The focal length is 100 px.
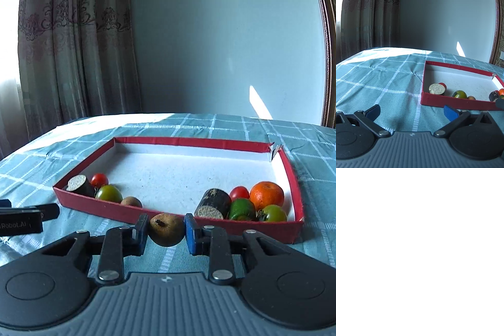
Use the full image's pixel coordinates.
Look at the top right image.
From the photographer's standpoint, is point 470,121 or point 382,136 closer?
point 382,136

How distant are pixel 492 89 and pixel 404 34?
118.5 cm

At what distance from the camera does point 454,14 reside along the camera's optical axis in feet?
2.713

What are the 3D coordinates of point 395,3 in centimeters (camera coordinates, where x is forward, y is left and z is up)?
(89.7, 29.6, 104.8)

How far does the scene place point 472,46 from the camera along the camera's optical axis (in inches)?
36.55

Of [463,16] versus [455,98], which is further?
[463,16]

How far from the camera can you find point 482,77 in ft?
1.108

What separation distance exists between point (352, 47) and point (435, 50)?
92.2 cm

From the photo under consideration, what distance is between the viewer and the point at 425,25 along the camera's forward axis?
3.307 feet

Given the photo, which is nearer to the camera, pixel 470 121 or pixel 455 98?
pixel 470 121

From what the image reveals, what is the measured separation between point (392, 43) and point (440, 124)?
47.92 inches

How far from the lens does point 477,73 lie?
0.335 metres

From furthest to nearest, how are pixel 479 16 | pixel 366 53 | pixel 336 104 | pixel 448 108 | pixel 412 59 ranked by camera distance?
pixel 479 16 > pixel 366 53 > pixel 412 59 > pixel 336 104 > pixel 448 108

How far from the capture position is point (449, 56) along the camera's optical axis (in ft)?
1.848

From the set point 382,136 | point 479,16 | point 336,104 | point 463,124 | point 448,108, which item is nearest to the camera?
point 382,136

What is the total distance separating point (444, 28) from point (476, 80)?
893 millimetres

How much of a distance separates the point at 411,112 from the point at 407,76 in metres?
0.136

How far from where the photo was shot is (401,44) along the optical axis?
1.225m

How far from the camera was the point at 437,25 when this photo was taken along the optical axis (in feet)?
3.154

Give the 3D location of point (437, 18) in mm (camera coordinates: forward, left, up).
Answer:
(921, -214, 761)

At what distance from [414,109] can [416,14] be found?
3.936ft

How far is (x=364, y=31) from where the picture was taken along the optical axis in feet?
2.127

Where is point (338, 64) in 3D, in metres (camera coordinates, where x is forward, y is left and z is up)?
(0.331, 0.385, 0.094)
